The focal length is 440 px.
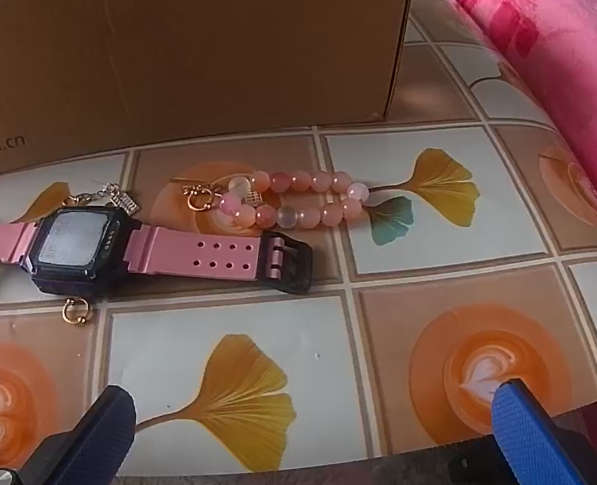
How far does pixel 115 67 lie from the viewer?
191mm

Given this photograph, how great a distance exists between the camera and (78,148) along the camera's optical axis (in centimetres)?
22.7

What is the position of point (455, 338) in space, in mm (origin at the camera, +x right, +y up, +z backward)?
(61, -37, -161)

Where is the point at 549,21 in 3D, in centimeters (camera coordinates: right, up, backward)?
(22.6, 20.5, -31.7)

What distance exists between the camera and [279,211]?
0.199m

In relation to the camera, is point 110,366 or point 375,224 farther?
point 375,224

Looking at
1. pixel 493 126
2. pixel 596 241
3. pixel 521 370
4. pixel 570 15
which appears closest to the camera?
pixel 521 370

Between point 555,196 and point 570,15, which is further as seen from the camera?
point 570,15

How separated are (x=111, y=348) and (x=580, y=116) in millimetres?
339

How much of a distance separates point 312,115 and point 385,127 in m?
0.041

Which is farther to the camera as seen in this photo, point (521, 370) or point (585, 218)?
point (585, 218)

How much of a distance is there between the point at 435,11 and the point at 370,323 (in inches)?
12.09

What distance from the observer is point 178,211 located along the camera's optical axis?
199mm

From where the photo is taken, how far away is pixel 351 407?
5.73 inches

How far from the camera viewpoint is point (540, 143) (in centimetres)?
23.4

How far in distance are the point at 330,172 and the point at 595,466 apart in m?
0.175

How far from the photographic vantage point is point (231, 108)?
226 mm

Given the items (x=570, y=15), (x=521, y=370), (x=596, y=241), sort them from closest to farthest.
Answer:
(x=521, y=370) → (x=596, y=241) → (x=570, y=15)

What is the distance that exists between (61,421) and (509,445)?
0.151 metres

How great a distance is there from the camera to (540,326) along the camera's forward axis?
16.3cm

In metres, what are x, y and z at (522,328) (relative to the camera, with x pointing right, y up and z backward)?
(0.092, -0.035, -0.163)

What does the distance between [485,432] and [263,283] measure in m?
0.102

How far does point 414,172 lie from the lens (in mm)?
217
